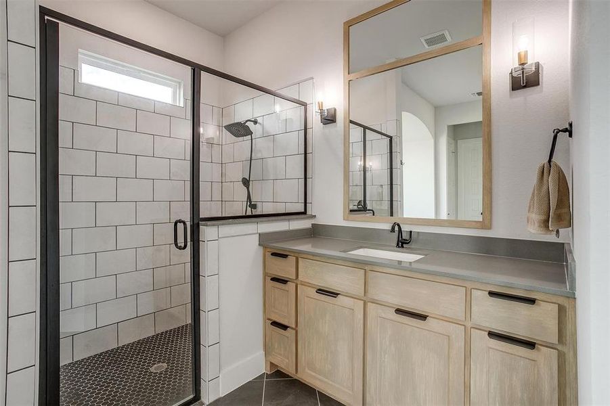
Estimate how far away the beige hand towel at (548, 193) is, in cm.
122.1
